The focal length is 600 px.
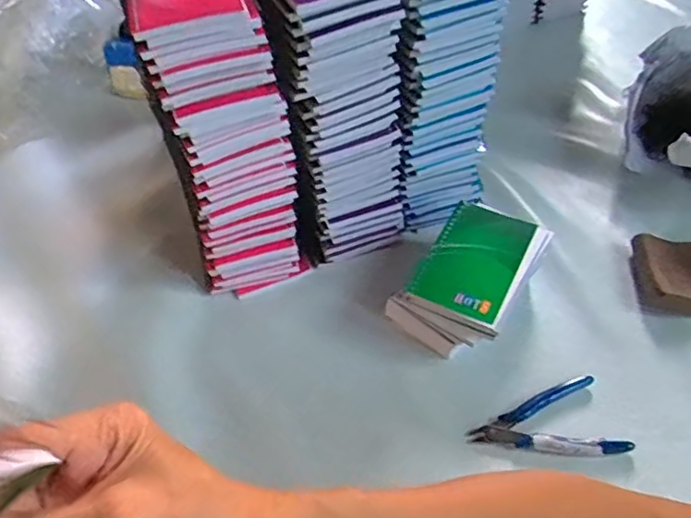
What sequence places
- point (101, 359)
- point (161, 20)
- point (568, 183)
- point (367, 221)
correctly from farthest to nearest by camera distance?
point (568, 183) → point (367, 221) → point (101, 359) → point (161, 20)

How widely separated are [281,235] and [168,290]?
0.446ft

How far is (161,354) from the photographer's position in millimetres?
559

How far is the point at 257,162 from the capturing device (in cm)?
52.6

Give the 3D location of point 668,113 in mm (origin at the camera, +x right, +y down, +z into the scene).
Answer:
(419, -189, 778)

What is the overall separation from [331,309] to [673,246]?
0.350 m

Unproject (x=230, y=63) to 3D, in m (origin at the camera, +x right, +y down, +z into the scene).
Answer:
(-0.086, -0.147, 0.455)

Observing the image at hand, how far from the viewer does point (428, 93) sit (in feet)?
1.807

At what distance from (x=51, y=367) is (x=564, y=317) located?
19.22 inches

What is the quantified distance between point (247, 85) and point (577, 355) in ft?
1.240

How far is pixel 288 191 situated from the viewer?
557 mm

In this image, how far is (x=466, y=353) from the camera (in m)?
0.554

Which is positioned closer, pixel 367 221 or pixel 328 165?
pixel 328 165

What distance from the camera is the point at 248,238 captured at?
57.6 cm

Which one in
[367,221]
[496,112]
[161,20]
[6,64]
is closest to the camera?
[161,20]

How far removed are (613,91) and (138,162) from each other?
25.20 inches

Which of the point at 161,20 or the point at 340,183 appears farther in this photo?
the point at 340,183

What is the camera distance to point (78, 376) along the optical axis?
551mm

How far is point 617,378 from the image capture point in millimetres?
536

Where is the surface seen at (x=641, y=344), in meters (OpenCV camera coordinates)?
(0.278, 0.081, 0.560)

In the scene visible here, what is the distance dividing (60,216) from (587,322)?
57.7 cm

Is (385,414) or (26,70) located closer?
(385,414)

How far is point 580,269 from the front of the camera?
62.4 cm
